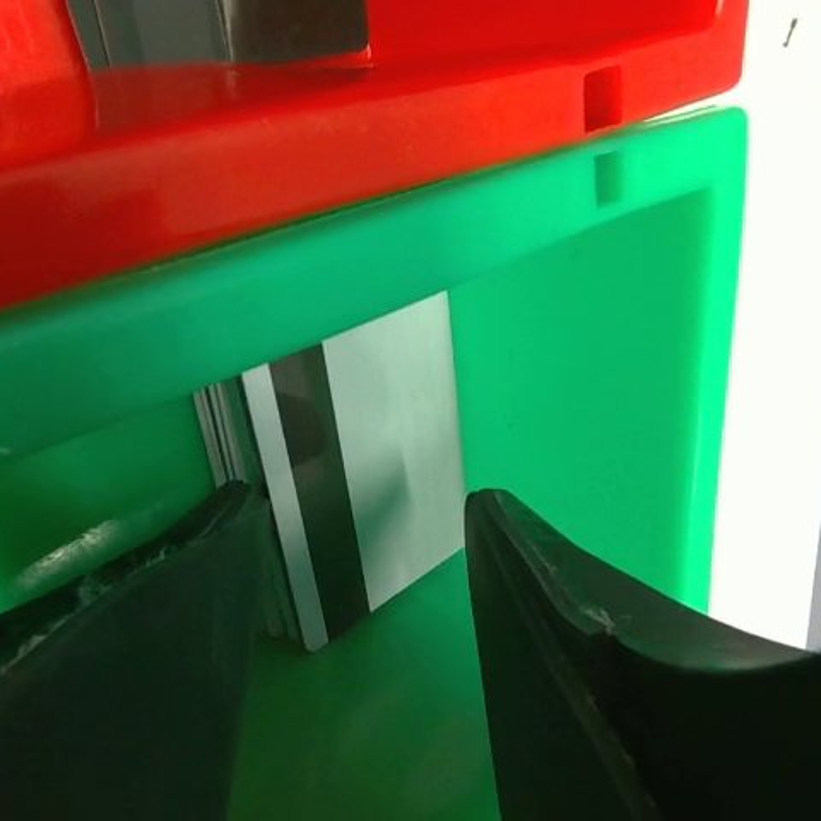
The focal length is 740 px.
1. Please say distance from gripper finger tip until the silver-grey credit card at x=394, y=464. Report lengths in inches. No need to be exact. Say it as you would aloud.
one inch
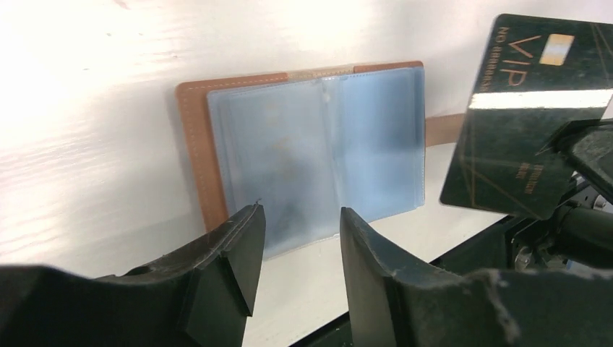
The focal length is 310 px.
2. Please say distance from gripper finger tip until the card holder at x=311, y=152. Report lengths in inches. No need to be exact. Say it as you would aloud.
two inches
